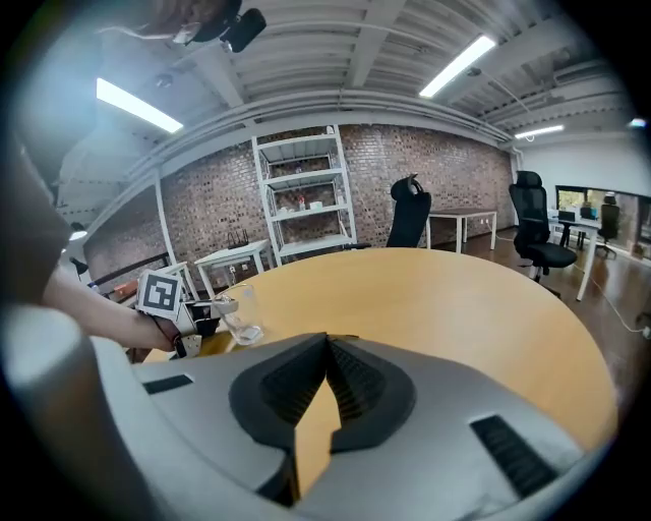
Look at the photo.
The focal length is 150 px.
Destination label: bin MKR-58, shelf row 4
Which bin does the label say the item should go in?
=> Bin MKR-58
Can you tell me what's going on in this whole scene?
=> A gripper with dark jaws is held over a light wooden table, while on the left an arm with a black-and-white square marker at the wrist reaches toward a clear container. Behind the table are a tall white shelf, some desks and black office chairs against a brick wall. Long bright lights hang from a white ceiling.
Judging from the image, how far is the cup at (241,315) from the point at (388,279)? A rough figure will do. Reply in plain English.
=> 0.4m or so.
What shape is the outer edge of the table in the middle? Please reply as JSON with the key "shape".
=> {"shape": "rounded"}
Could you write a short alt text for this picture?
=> A wide-angle view past a gripper's dark jaws shows a round-edged wooden table in a room with a brick wall.
